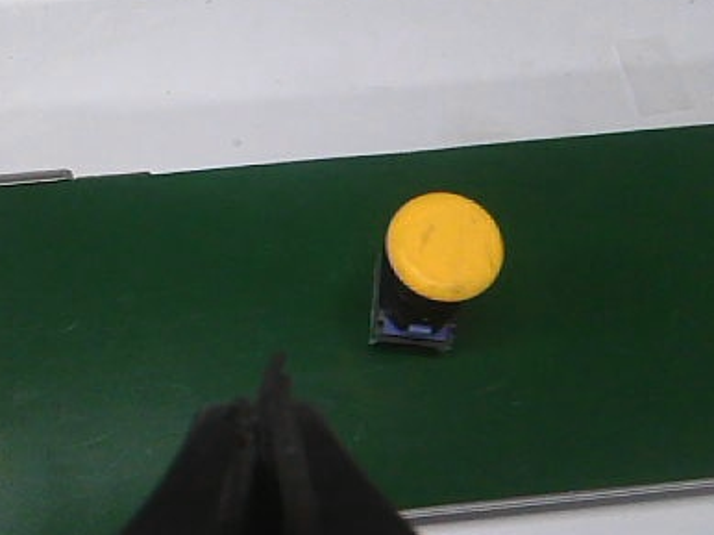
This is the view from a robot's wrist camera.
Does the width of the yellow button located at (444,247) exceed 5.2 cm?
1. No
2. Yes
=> 1
